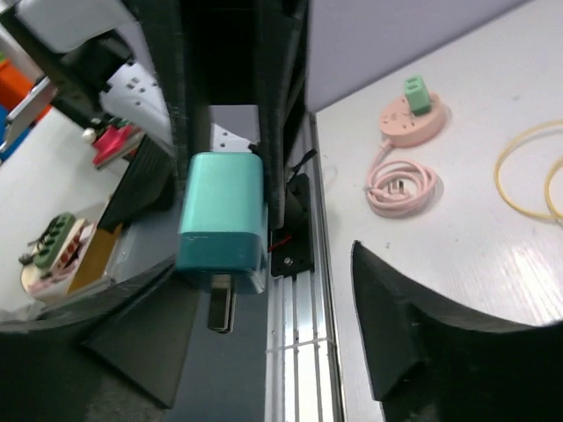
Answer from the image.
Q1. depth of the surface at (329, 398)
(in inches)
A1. 14.9 inches.

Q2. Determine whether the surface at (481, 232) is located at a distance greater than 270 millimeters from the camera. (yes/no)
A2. Yes.

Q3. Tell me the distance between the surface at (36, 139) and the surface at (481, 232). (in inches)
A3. 107.9 inches.

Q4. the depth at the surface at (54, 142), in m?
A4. 2.232 meters.

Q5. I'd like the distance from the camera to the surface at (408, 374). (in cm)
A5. 7.6 centimeters.

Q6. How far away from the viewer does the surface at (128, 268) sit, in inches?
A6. 31.1 inches.

